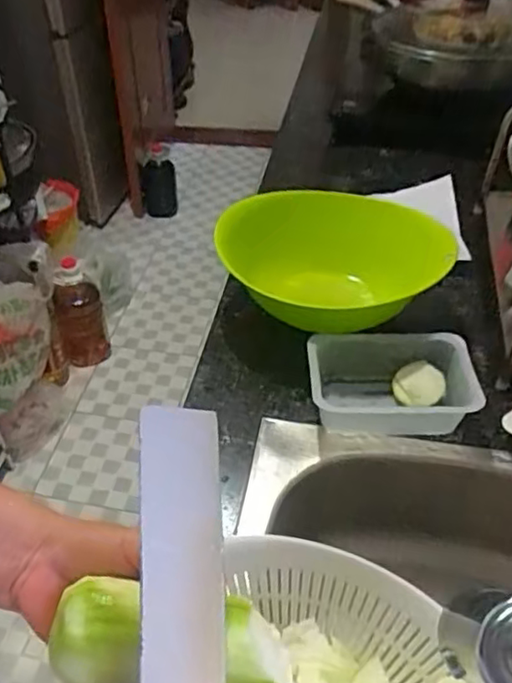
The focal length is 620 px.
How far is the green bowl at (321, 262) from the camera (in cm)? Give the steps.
Edge pixels: (216, 254), (458, 254)
Physical size: about 31.6 cm
Size in pixels = 458 - 216 = 242 px
Depth = focal length * physical size / size in pixels = 620 * 31.6 / 242 = 81.0 cm
